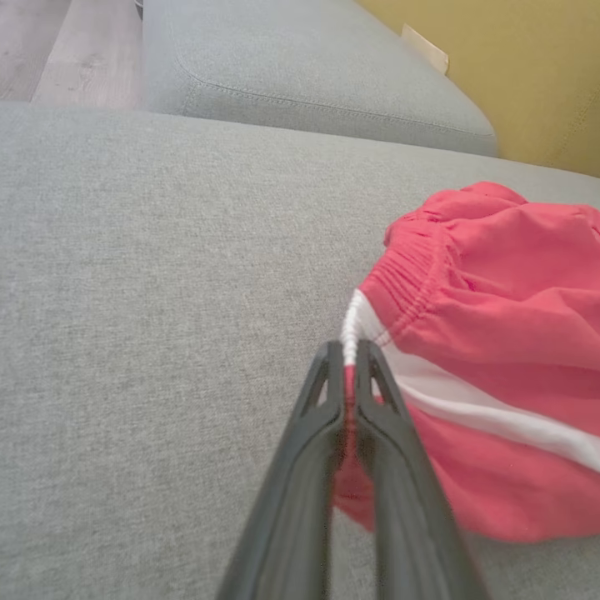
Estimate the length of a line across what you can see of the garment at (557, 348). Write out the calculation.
Real size ≈ 13.5 cm
Endpoints: (547, 204), (570, 536)
Apparent size = √((570 - 547)² + (536 - 204)²) = 333 px
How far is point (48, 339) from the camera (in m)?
0.157
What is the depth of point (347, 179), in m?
0.311
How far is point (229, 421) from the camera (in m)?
0.158
